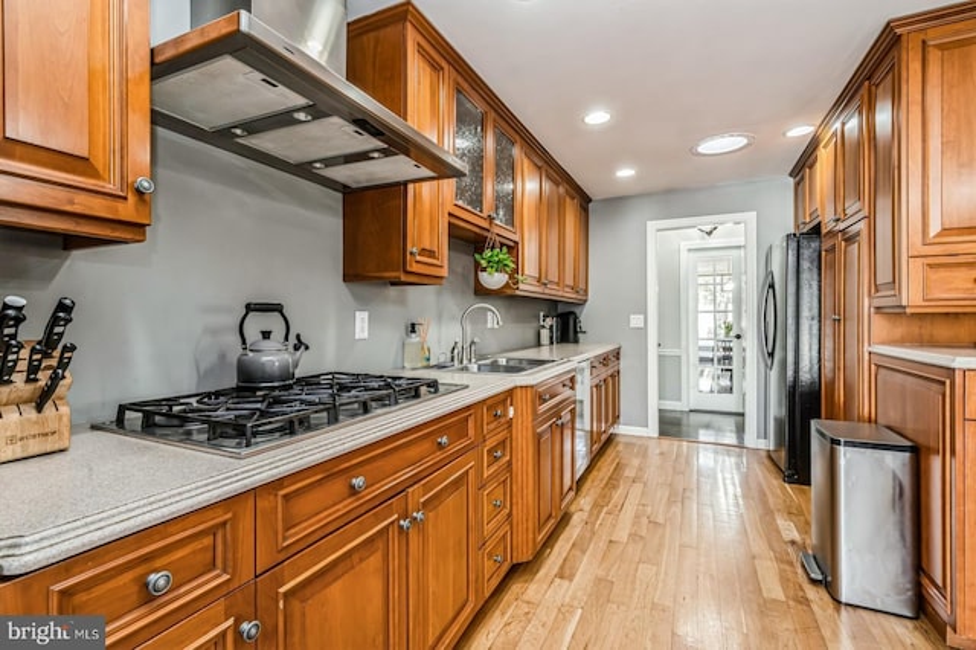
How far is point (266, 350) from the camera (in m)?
1.428
